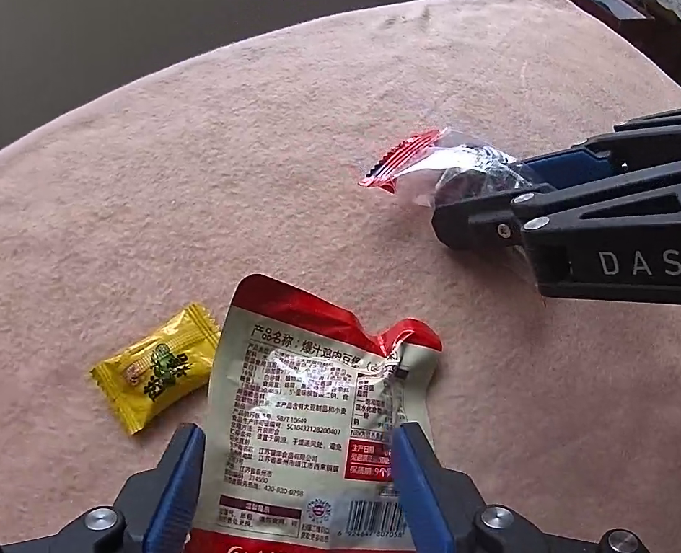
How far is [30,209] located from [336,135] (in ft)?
0.504

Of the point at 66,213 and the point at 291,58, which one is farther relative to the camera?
the point at 291,58

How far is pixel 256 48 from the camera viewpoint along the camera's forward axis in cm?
24.7

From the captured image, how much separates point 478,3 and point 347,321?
31.9 centimetres

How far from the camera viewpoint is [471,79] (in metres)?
0.240

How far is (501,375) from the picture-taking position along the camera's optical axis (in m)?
0.144

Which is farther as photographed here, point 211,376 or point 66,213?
point 66,213

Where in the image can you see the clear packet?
(423, 164)

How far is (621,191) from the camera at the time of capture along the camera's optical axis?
9.2 cm

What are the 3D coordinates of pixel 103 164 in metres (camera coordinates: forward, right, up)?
(0.192, -0.115, 0.058)

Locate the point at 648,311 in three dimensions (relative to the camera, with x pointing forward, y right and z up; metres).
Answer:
(0.161, 0.136, -0.012)

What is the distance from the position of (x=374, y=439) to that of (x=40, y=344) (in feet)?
0.423

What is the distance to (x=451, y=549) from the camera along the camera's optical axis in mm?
68

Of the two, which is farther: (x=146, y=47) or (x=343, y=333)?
(x=146, y=47)

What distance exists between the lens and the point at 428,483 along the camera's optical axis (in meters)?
0.089

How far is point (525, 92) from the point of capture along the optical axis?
0.239m

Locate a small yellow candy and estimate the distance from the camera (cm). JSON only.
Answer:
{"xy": [156, 370], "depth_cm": 13.1}

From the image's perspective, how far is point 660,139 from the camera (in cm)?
12.5

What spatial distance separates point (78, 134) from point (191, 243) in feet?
0.373

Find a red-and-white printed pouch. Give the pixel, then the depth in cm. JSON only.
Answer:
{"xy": [308, 453], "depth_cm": 11.9}
